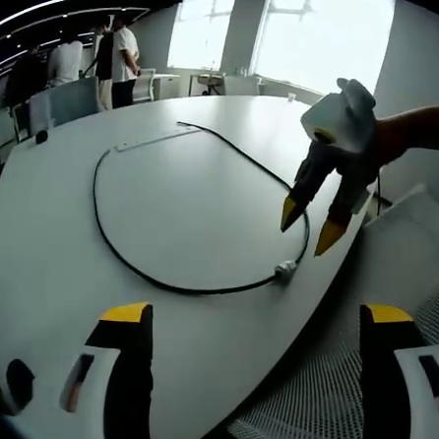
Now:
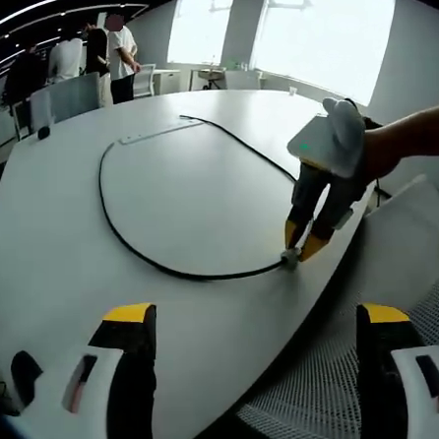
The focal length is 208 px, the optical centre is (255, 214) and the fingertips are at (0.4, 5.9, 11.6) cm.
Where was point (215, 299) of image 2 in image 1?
[208, 313]
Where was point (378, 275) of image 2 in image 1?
[375, 287]
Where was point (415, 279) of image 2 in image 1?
[414, 285]
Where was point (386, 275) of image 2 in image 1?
[383, 287]
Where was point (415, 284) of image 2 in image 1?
[414, 291]
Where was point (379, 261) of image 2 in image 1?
[377, 273]
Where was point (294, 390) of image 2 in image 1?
[286, 405]
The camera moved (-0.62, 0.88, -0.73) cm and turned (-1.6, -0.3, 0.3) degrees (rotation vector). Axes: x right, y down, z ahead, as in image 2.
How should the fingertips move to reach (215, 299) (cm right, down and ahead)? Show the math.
Same point in image 1: (208, 313)
Lens distortion: too large to triangulate
Estimated depth: about 22.5 cm
Right of the camera: about -4.7 cm
Down from the camera: about 9.9 cm
From the fingertips = (right, down, depth) - fingertips = (-4.7, 9.9, 22.5) - (0.4, 5.9, 11.6) = (-5.1, 4.0, 10.9) cm
If I closed now, would that point be between the fingertips? no
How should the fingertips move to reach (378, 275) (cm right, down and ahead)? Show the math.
Same point in image 1: (375, 287)
Lens distortion: too large to triangulate
Estimated depth: about 25.6 cm
Right of the camera: about 18.0 cm
Down from the camera: about 8.9 cm
From the fingertips = (right, down, depth) - fingertips = (18.0, 8.9, 25.6) - (0.4, 5.9, 11.6) = (17.6, 3.0, 14.0) cm
If I closed now, would that point be between the fingertips? no
